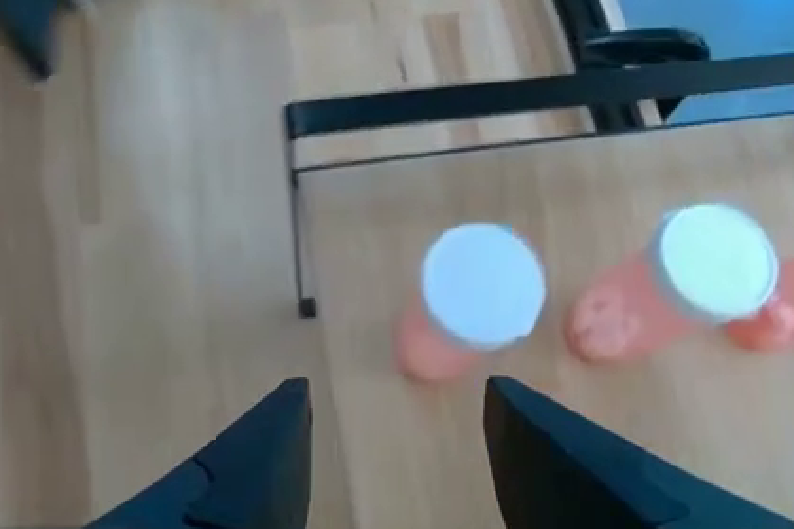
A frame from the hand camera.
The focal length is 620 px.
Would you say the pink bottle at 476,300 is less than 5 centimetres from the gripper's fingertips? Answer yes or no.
Yes
